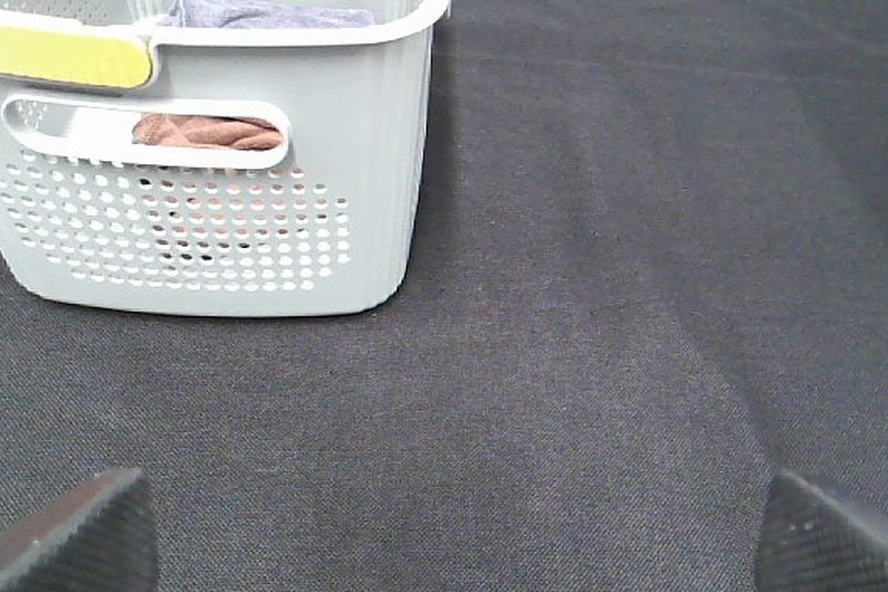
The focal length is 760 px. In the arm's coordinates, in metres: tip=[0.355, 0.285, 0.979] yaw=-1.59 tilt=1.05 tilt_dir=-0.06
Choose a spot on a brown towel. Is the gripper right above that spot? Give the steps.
Brown towel: at (209, 134)
Where the gripper would land: below the image
Gap right in the image ≈ -0.117 m
Gap up in the image ≈ 0.276 m
Image right, in the arm's axes = (cos(yaw), sin(yaw)) = (cos(-1.59), sin(-1.59)) = (-0.019, -1.000)
Image up, in the arm's axes = (-sin(yaw), cos(yaw)) = (1.000, -0.019)
Move = gap right · image right + gap up · image up = -0.117 · (-0.019, -1.000) + 0.276 · (1.000, -0.019) = (0.278, 0.112) m
New position = tip + move = (0.355, 0.285) + (0.278, 0.112) = (0.633, 0.397) m
Distance to move = √(0.278² + 0.112²) = 0.300 m
Lined up (within 0.02 m)? 0.300 ≥ 0.02, so no
